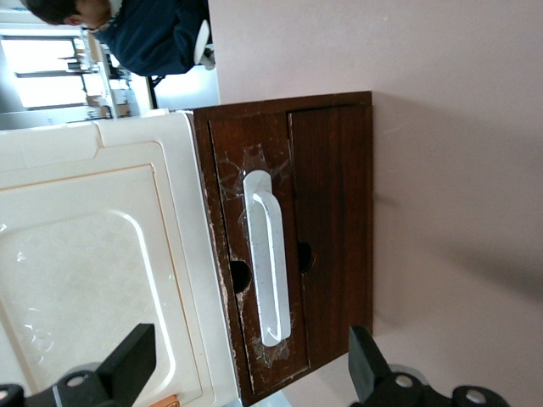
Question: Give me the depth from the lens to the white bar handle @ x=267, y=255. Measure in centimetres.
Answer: 35

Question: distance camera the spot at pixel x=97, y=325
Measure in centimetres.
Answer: 30

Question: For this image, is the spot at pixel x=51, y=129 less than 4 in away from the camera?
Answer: no

